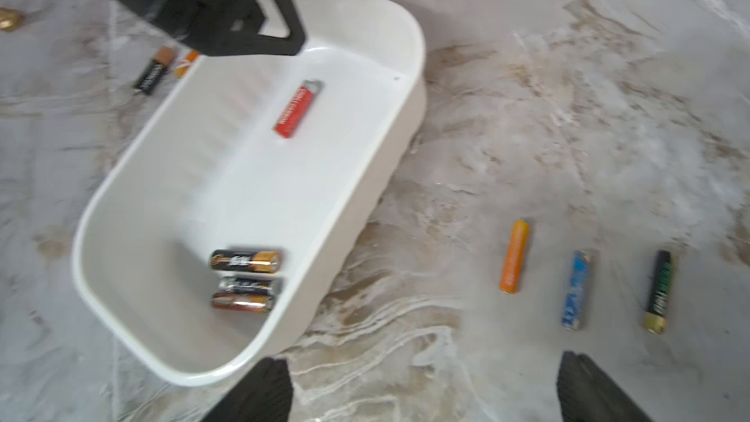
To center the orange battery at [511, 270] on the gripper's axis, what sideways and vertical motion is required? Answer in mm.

right 51 mm, then down 74 mm

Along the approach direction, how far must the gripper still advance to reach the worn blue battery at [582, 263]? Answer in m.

0.116 m

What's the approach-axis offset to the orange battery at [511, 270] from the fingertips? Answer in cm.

11.9 cm

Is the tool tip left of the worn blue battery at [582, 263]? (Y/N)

Y

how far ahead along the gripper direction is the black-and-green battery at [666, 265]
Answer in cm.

10.8 cm

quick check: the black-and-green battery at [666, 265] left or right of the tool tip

right

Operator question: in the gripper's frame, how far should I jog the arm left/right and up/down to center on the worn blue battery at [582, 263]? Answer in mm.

right 92 mm, then down 66 mm

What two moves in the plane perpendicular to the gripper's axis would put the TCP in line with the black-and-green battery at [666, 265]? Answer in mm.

right 136 mm, then down 61 mm

